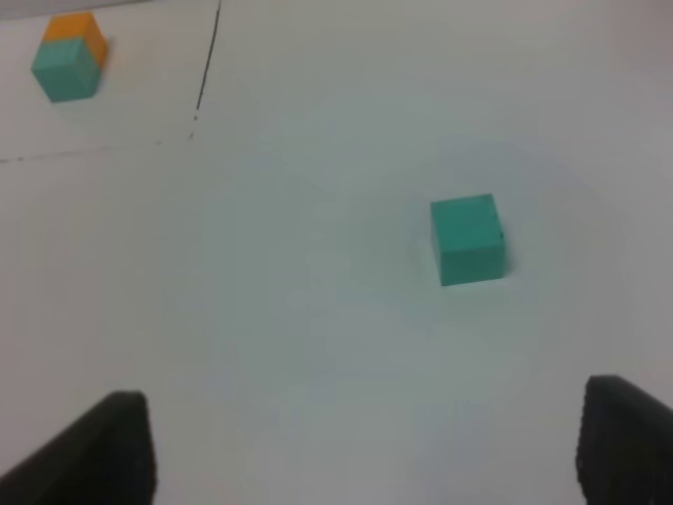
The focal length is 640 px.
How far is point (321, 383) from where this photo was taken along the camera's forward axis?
0.387 metres

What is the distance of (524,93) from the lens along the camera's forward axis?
528 mm

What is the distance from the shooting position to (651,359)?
372 mm

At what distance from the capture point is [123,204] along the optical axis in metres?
0.504

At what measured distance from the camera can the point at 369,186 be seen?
1.586ft

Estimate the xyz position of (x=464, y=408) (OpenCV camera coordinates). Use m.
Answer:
(0.071, 0.088, 0.366)

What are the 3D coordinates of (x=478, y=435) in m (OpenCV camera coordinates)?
(0.077, 0.100, 0.356)

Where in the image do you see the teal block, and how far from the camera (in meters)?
(468, 238), 0.396 meters

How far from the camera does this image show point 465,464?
13.64 inches

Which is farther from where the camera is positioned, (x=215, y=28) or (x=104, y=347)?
(x=215, y=28)

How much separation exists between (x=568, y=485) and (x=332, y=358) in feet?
0.485

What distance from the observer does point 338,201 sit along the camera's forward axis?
47.8 centimetres

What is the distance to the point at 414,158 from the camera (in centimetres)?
49.7

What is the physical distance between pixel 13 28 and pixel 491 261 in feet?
1.912

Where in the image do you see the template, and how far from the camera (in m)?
[69,55], 0.572 m

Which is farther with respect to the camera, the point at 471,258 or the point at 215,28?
the point at 215,28

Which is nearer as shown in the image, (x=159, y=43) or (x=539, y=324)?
(x=539, y=324)

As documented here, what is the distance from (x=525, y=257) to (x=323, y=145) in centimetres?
18.8

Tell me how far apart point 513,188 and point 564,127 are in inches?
3.00
